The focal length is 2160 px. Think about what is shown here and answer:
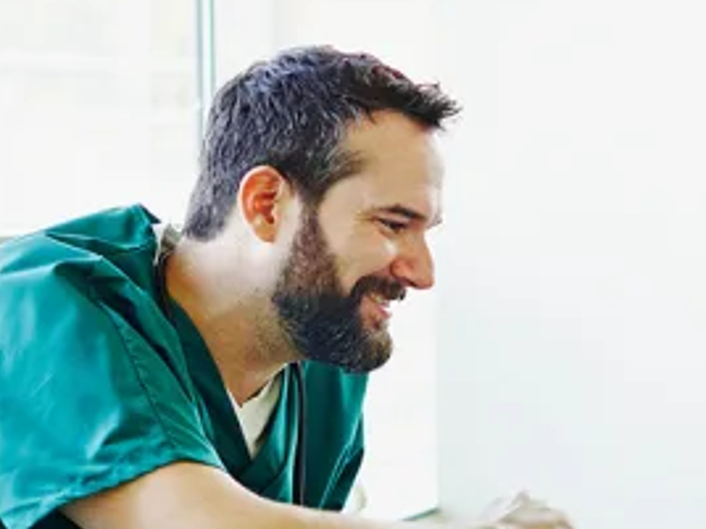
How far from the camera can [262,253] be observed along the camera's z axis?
190cm

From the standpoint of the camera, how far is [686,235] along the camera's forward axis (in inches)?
135

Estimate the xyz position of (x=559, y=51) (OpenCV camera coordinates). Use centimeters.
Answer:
(33, -34, 351)

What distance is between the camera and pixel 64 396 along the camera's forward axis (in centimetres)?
171

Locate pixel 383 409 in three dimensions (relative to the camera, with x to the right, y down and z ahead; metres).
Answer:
(0.05, 0.26, 3.84)

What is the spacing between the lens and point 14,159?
298 cm

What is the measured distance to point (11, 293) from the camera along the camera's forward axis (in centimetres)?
177

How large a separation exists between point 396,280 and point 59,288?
1.05 feet

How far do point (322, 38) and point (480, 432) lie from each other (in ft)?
2.36

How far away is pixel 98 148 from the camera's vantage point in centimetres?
318

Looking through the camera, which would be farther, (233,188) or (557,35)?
(557,35)

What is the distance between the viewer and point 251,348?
1944mm

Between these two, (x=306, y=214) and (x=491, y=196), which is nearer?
(x=306, y=214)

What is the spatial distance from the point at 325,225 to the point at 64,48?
129 centimetres

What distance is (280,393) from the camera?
206 centimetres

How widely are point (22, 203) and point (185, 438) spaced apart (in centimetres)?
133

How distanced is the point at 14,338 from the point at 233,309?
242mm

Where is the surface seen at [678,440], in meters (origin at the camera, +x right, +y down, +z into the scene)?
(0.52, 0.28, 3.46)

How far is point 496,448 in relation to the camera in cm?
364

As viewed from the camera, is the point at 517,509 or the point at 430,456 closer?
the point at 517,509

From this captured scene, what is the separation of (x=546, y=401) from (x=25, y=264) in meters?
1.87
